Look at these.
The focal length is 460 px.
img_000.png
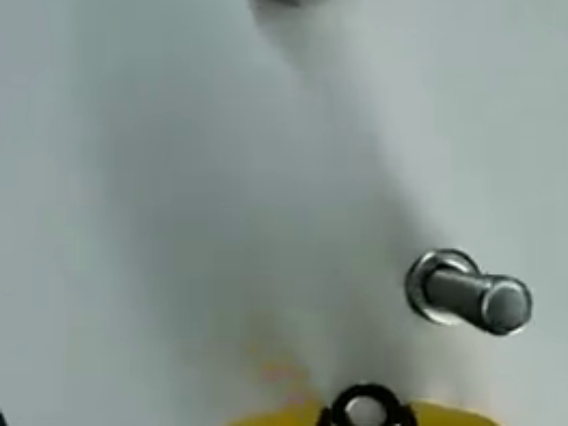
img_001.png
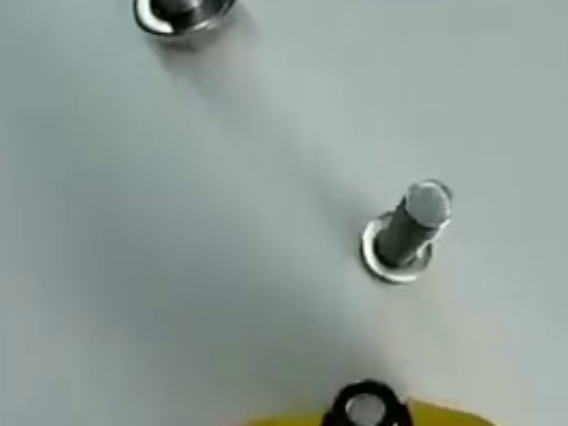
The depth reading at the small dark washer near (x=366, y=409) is five inches.
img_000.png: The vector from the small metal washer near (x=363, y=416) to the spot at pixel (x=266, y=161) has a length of three inches.
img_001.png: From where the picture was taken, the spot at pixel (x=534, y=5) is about six inches away.
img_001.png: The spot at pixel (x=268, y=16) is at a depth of six inches.
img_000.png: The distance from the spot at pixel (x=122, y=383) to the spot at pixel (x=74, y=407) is one inch.
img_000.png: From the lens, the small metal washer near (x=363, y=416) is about five inches away.
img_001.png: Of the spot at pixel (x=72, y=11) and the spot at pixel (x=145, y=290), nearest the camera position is the spot at pixel (x=145, y=290).
